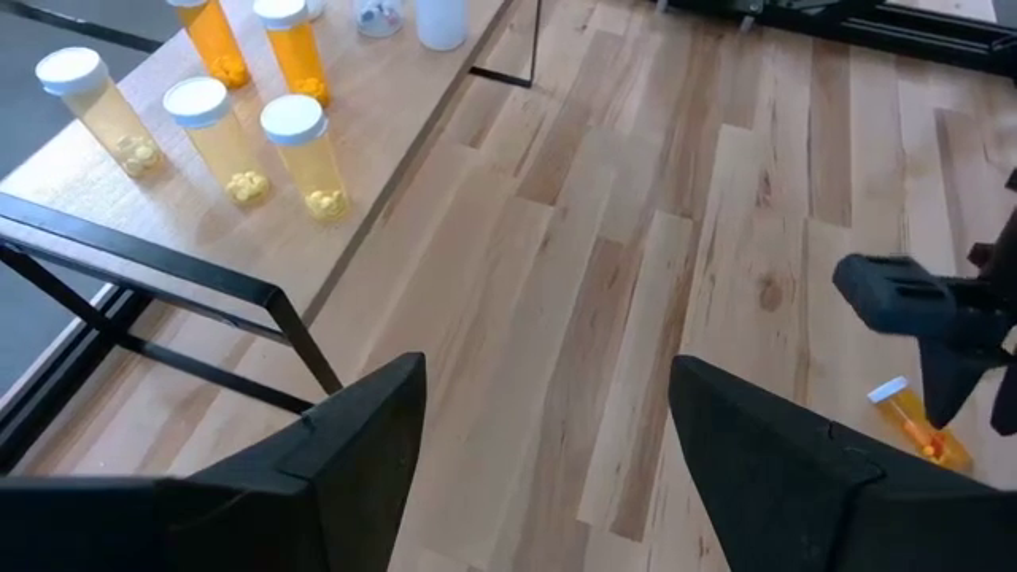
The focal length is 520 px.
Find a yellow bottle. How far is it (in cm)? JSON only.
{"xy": [294, 124], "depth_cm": 21.8}
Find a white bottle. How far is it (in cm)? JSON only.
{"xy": [442, 34], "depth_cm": 34.0}
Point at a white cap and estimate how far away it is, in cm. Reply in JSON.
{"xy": [72, 72], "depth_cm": 23.1}
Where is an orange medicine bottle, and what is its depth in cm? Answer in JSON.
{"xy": [895, 399], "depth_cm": 38.2}
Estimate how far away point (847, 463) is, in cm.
6.4
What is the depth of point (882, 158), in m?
0.520
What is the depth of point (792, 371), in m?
0.392
